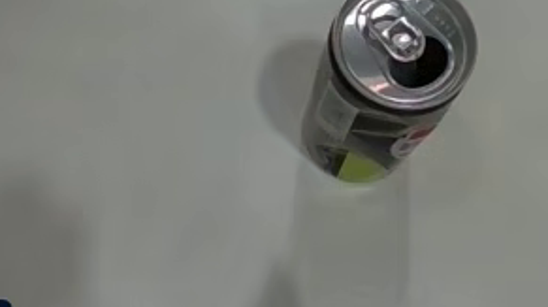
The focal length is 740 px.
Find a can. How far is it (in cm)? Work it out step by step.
Position in the image: (388, 64)
Opposite edges: (325, 44), (440, 116)
Span in the image = sqrt((440 - 325)^2 + (116 - 44)^2) = 136 px
Actual span: about 4.7 cm
Distance from the camera = focal length * actual span / span in the image = 740 * 4.7 / 136 = 25.6 cm
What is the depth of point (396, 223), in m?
0.336
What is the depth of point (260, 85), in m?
0.353
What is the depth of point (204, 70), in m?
0.353
